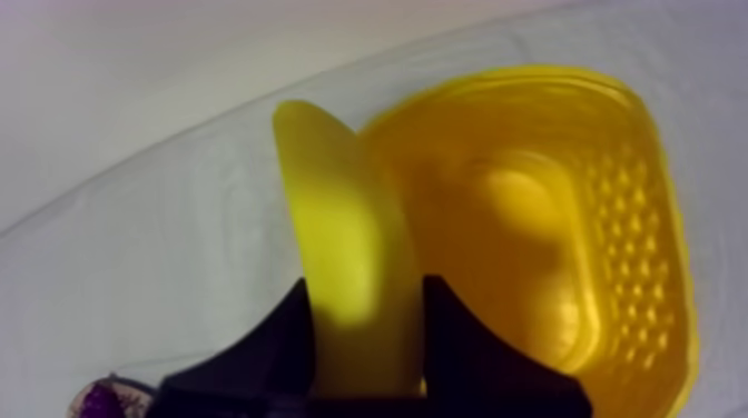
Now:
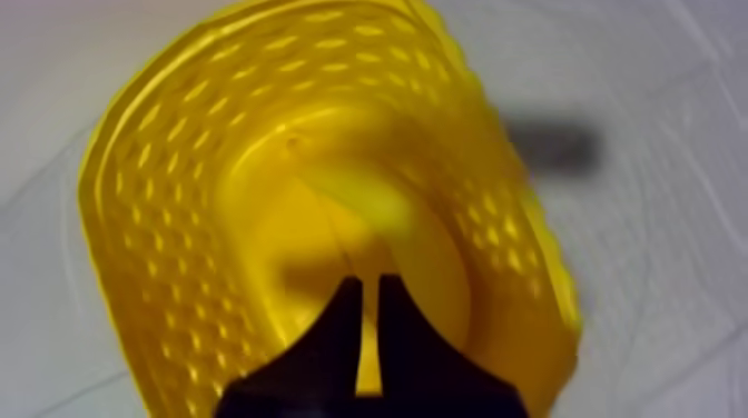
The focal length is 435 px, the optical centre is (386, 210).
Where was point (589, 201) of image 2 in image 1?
[696, 274]
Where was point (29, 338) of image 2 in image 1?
[140, 288]
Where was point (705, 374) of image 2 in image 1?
out of view
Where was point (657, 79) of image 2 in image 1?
out of view
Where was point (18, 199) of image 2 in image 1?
[148, 148]
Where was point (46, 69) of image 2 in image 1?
[230, 37]
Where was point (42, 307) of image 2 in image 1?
[165, 262]
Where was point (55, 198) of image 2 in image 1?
[199, 159]
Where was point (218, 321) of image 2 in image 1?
hidden
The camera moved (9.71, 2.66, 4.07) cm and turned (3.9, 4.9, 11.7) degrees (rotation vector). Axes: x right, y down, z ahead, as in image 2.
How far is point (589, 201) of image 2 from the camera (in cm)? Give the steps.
In image 1: (696, 274)
Lens distortion: too large to triangulate
Depth by eye ≈ 24.3 cm
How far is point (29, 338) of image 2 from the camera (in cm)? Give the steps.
In image 1: (140, 288)
Lens distortion: too large to triangulate
Depth by eye ≈ 29.7 cm
